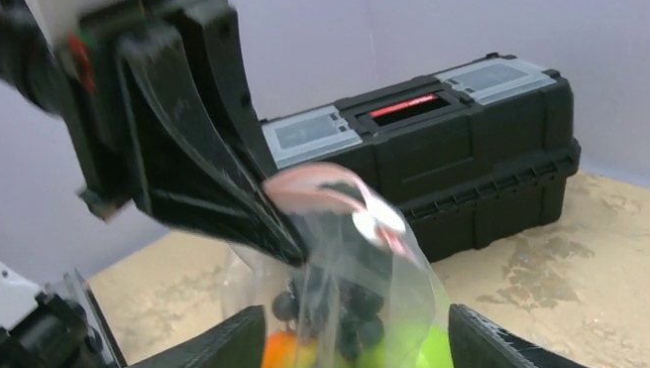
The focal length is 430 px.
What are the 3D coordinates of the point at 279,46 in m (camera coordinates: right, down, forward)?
(-0.087, -0.271, 0.871)

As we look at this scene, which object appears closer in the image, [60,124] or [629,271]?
[629,271]

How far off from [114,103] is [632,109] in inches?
27.22

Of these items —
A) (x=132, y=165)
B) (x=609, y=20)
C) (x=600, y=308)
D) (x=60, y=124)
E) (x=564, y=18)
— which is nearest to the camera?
(x=132, y=165)

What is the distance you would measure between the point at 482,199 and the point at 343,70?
56.1 cm

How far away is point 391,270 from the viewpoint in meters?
0.190

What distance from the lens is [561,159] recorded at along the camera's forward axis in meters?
0.523

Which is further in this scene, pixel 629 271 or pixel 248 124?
pixel 629 271

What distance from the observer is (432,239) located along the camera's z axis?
0.551m

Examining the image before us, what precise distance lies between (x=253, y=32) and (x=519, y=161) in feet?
1.808

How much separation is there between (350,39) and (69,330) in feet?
2.493

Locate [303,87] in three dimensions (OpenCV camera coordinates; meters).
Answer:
(-0.043, -0.203, 0.931)

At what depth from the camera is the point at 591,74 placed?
630 mm

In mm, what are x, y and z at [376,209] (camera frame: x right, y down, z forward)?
(23, 11, 190)

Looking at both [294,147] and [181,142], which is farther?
[294,147]

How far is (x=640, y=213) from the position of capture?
567mm

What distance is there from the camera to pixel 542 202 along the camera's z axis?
568 millimetres

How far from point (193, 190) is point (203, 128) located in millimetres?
37

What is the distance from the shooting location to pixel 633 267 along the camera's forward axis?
49.3cm

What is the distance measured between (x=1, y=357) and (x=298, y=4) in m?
0.731

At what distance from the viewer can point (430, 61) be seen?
34.77 inches

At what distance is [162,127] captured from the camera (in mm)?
181

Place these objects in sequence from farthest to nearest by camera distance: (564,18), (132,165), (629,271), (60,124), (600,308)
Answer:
(60,124), (564,18), (629,271), (600,308), (132,165)
